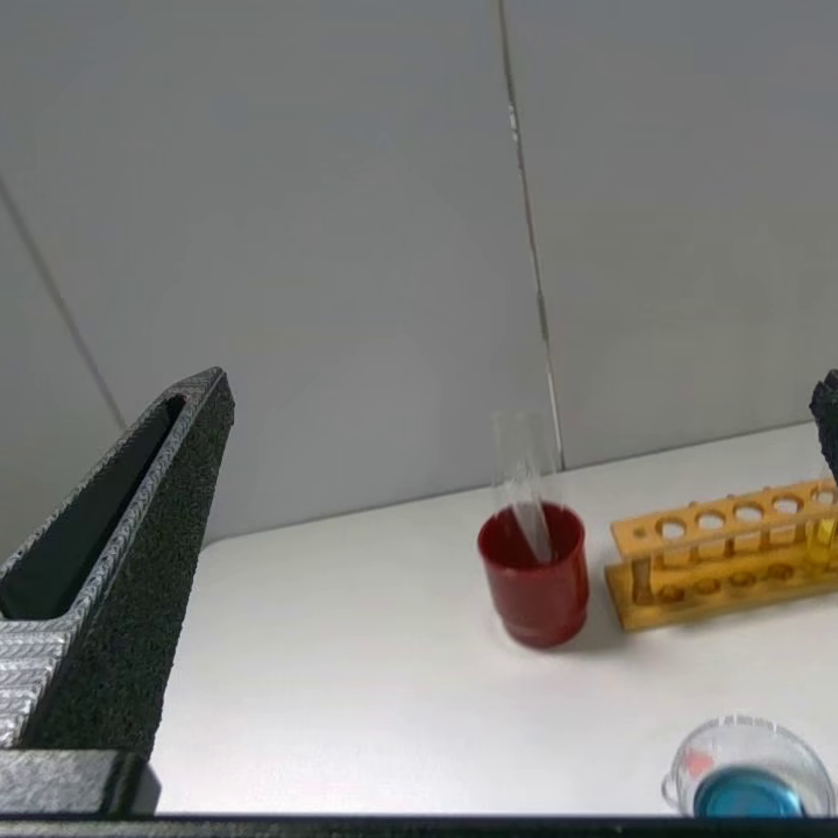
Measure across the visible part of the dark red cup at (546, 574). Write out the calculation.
Physical size: about 7.3 cm
Endpoints: (489, 583), (586, 569)
Size in pixels = sqrt((586 - 489)^2 + (583 - 569)^2) = 98 px
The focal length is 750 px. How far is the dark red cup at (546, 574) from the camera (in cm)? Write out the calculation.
Depth = focal length * physical size / size in pixels = 750 * 7.3 / 98 = 55.9 cm
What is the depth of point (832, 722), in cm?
49.4
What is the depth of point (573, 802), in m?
0.484
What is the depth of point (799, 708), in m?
0.506
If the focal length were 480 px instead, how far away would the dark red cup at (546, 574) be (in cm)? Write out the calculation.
Depth = focal length * physical size / size in pixels = 480 * 7.3 / 98 = 35.8 cm
